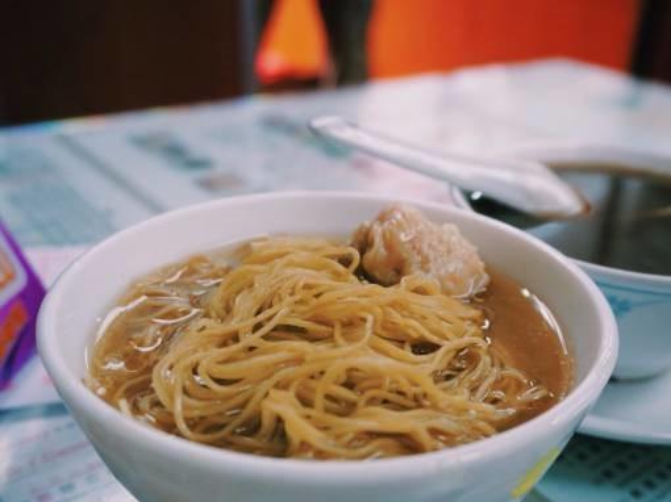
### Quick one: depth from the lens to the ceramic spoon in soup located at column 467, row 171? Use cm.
The depth is 36.5 cm.

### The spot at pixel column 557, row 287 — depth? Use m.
About 0.301 m from the camera.

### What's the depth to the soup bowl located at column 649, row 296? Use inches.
It's roughly 12.4 in from the lens.

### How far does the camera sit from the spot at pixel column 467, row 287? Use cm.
31.2 cm from the camera.

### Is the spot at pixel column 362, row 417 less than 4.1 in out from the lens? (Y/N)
N

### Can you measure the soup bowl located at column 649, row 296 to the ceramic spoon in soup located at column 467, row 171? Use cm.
Looks like 8.2 cm.

